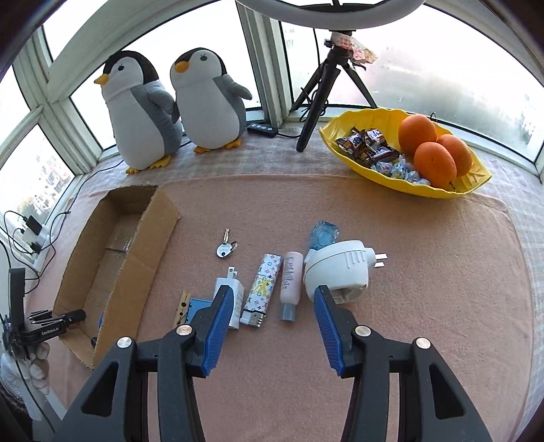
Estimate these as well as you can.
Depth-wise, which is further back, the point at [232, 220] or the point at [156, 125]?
the point at [156, 125]
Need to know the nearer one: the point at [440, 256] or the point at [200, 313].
the point at [200, 313]
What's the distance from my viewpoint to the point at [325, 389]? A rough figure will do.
0.16 m
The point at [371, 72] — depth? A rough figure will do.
0.30 m
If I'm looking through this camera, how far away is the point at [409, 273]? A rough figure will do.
0.20 m
